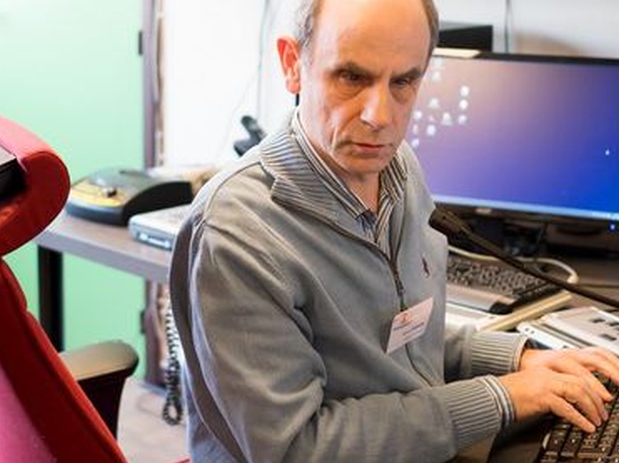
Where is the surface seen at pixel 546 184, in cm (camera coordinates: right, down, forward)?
(44, -9, 253)

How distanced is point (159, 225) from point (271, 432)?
116 cm

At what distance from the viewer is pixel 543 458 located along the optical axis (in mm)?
1512

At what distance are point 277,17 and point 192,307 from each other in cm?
186

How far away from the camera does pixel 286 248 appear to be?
1536 millimetres

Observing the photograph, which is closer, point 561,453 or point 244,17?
point 561,453

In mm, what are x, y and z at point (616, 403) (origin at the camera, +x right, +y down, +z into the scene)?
(361, 202, 1636)

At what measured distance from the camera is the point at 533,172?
8.34 feet

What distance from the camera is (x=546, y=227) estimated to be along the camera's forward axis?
257 cm

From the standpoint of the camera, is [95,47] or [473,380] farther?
[95,47]

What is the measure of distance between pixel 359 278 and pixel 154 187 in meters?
1.25

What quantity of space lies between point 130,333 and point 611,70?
1.86 metres

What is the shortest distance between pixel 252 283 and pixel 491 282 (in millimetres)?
889

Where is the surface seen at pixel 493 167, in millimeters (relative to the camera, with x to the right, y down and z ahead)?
(344, -121, 2576)

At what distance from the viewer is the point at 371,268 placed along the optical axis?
1.61 meters

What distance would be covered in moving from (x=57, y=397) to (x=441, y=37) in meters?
1.38

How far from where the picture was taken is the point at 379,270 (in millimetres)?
1615

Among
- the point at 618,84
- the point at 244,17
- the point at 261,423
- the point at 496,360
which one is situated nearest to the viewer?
the point at 261,423

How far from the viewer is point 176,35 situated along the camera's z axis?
11.7ft

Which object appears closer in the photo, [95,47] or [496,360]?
[496,360]

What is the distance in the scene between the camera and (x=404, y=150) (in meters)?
1.83

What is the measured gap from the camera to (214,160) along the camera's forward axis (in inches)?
140

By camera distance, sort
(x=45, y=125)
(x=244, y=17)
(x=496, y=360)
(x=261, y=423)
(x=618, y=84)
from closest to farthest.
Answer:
(x=261, y=423), (x=496, y=360), (x=618, y=84), (x=244, y=17), (x=45, y=125)
